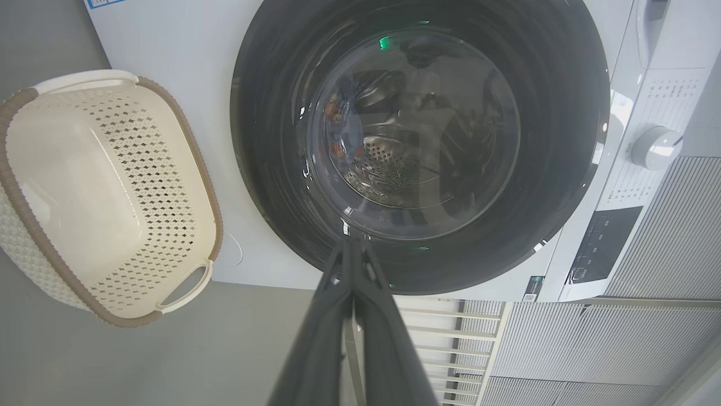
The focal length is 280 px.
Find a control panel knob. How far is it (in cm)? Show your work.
Pixel: (653, 148)
Edges: (643, 167), (664, 127)
Apparent size = √((664 - 643)² + (167 - 127)²) = 45 px
Actual size ≈ 5.2 cm
Depth = focal length × actual size / apparent size = 280 × 5.2 / 45 = 32.4 cm
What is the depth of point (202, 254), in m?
0.449
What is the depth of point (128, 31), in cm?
36.8
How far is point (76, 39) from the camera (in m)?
0.364
